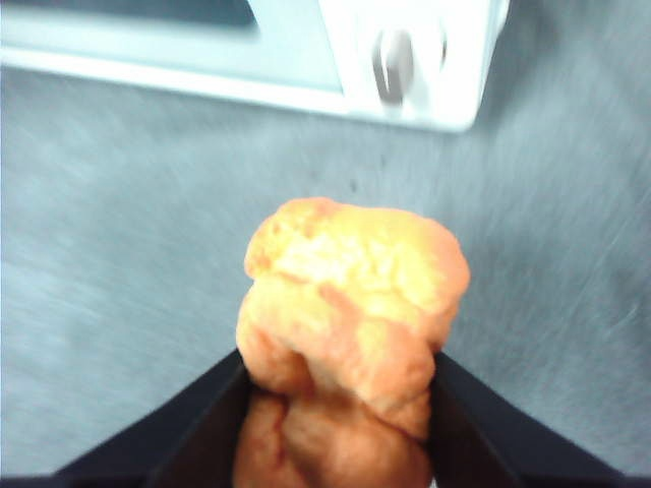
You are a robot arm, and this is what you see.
Work out whether the bread at (351, 306) or the point at (313, 137) is the more distant one.
the point at (313, 137)
The point at (42, 237) — depth?
about 29.0 cm
How far off is the point at (417, 330) from whoever took this picture?
about 8.9 cm
distance the point at (616, 273) and the bread at (351, 306)
about 18.0 cm
What is the direct line distance between the point at (417, 330) and the point at (200, 435)?
about 4.4 cm
delta depth the point at (275, 132) vs the point at (616, 273)?
about 6.6 cm
How far into the scene is the point at (200, 435), counting from the camera?
about 8.1 cm
how far away is the point at (220, 132) from the camera in this shot
about 29.0 cm
